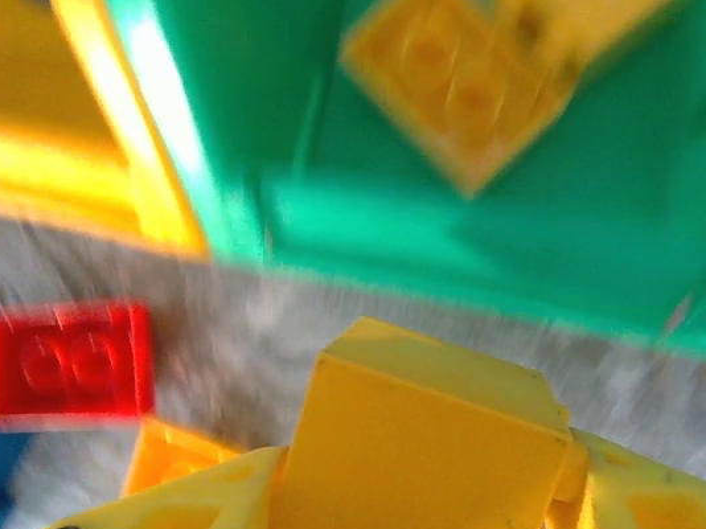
Operator: Suppose a detector swapped the horizontal pixel positions of the red lego at pixel (70, 365) and the yellow lego at pixel (452, 78), with x growing rightward. Would the x-value it gives the red lego at pixel (70, 365) be too small or too large?
Robot: too large
Operator: Which edge of the photo, right or left, is the red lego at pixel (70, 365) farther from?
Robot: right
